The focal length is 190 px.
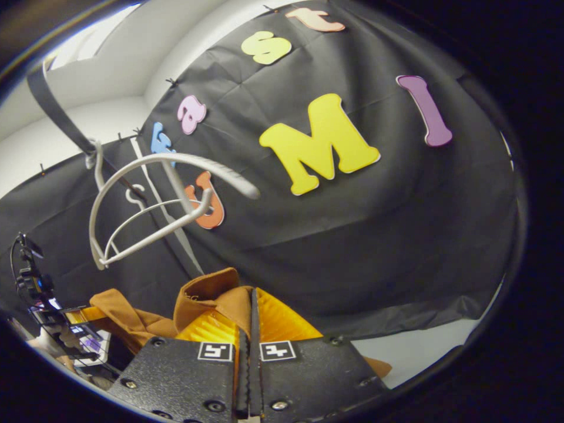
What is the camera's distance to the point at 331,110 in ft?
1.673

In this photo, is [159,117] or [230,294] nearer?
[230,294]

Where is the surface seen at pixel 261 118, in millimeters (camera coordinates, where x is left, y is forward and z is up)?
(60, 621, 393)

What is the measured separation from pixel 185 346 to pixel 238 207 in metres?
0.770

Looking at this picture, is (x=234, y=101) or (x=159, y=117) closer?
(x=234, y=101)

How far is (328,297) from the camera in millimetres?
806

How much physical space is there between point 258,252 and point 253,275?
18.0cm

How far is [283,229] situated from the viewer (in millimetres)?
756

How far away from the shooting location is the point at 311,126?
560 millimetres

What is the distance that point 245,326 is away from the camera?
0.262ft

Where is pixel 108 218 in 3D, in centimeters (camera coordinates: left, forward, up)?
(104.6, 79.0, -4.4)

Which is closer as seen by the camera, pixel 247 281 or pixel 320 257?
pixel 320 257

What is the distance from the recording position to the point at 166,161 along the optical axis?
13.0 cm

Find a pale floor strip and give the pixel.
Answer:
(416, 352)

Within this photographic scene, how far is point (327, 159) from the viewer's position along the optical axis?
582 mm

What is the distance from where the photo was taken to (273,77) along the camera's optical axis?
539mm

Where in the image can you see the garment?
(215, 293)

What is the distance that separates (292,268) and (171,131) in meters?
1.042

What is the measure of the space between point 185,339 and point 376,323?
1078 mm
